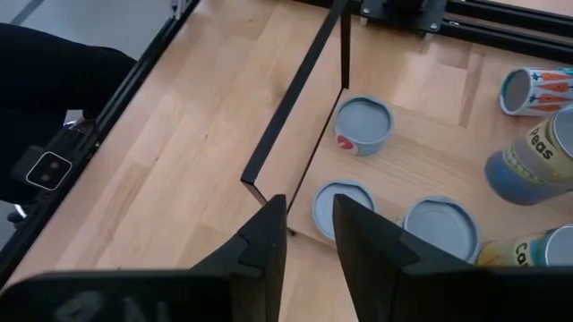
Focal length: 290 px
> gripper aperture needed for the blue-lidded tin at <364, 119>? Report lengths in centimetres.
About 6.3cm.
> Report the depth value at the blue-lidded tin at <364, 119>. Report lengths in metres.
It's 0.331m away.
